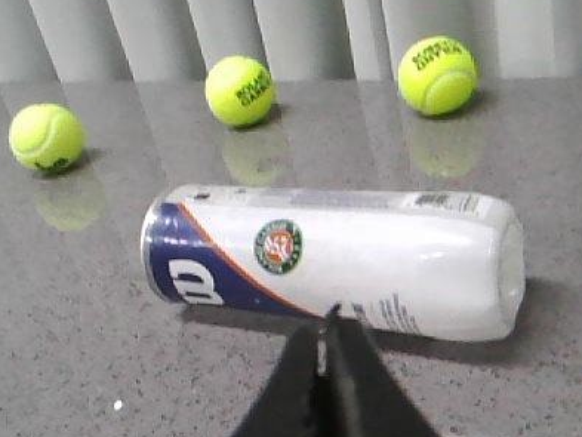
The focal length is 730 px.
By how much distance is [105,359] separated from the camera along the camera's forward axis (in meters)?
0.435

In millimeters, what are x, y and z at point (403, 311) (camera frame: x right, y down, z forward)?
(55, 45, 356)

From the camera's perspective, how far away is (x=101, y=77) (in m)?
1.014

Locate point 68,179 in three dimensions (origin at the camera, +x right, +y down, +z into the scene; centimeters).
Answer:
(-21.2, -3.7, 70.4)

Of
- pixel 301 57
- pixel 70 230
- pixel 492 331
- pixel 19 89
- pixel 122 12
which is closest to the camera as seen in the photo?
pixel 492 331

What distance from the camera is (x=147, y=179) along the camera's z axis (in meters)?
0.664

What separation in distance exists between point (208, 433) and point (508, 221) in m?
0.178

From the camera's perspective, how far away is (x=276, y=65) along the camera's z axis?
0.827m

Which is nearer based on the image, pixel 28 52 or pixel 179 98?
pixel 179 98

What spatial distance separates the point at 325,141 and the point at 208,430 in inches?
13.59

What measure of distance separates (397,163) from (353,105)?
0.515 feet

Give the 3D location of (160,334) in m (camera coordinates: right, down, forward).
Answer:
(-0.078, 0.069, 0.446)

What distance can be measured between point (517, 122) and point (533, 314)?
260 millimetres

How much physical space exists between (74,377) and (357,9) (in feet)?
1.556

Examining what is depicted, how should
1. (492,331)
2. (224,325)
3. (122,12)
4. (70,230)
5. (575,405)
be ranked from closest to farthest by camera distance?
(575,405), (492,331), (224,325), (70,230), (122,12)

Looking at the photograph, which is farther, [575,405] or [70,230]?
[70,230]

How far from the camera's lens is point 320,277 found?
0.371 metres

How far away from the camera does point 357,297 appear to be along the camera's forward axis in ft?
1.194

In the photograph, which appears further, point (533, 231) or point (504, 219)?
point (533, 231)

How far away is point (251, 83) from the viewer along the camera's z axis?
2.281 feet

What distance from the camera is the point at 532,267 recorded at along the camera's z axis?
0.419 m

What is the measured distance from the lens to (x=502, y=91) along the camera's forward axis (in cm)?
66.6

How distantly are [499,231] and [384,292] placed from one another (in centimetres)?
6.2
